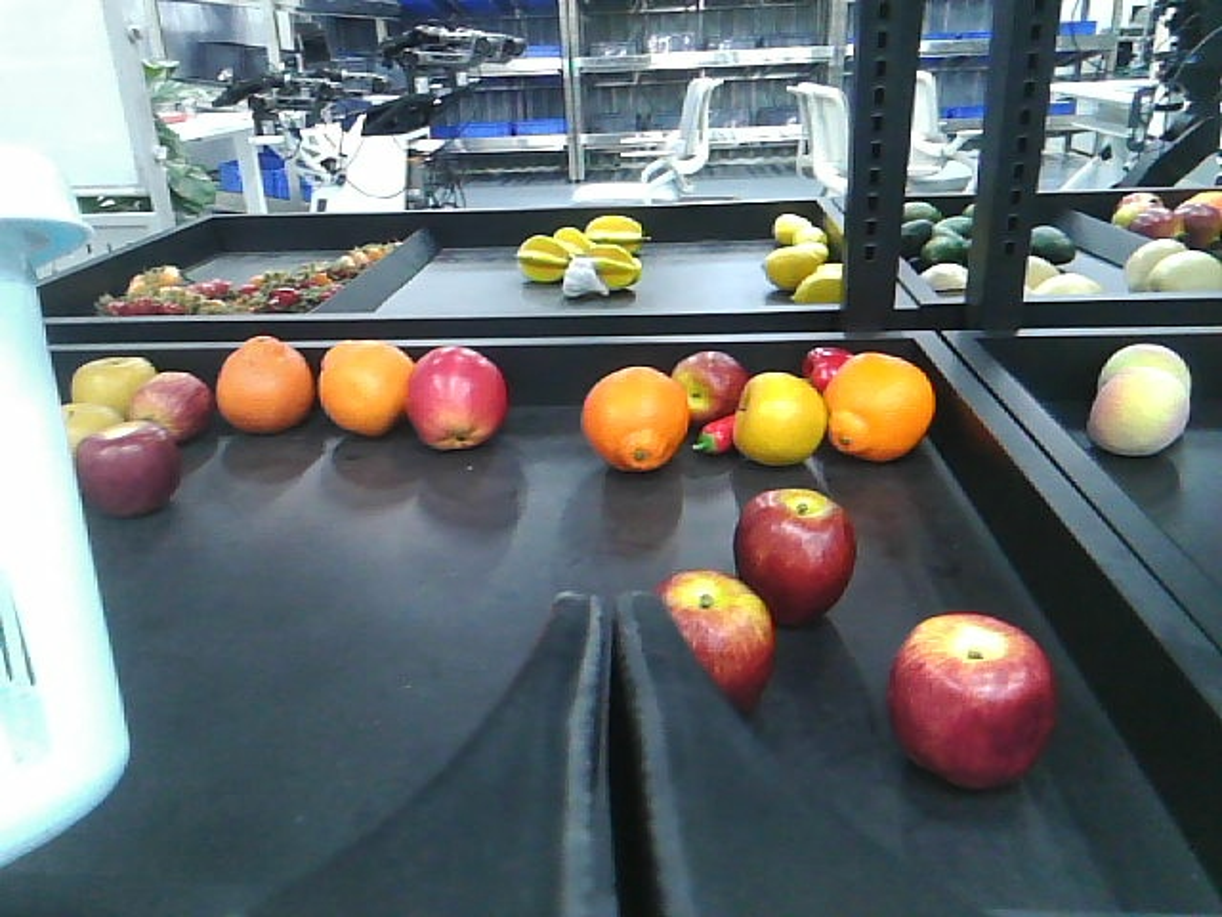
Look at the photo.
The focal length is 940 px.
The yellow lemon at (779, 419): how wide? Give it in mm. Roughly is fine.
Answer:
77 mm.
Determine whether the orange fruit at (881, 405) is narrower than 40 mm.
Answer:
No.
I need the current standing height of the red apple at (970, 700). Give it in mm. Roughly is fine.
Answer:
74 mm.
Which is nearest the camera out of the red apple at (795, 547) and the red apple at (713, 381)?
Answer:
The red apple at (795, 547).
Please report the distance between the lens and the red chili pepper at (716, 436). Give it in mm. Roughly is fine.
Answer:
859 mm.
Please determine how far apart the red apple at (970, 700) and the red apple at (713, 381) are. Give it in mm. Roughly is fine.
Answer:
487 mm.
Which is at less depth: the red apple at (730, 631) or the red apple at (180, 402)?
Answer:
The red apple at (730, 631).
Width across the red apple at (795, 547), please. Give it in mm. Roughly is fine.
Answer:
73 mm.
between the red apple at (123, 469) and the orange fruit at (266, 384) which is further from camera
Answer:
The orange fruit.
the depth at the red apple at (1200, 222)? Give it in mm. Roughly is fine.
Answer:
1490 mm.
